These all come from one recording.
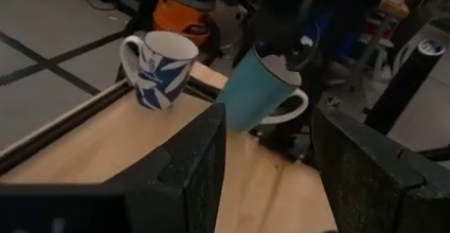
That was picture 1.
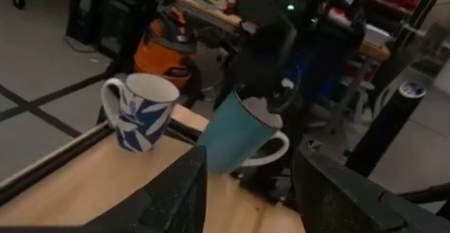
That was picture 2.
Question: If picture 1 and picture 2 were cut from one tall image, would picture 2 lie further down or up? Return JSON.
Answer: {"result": "up"}

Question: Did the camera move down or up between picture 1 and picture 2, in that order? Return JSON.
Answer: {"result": "up"}

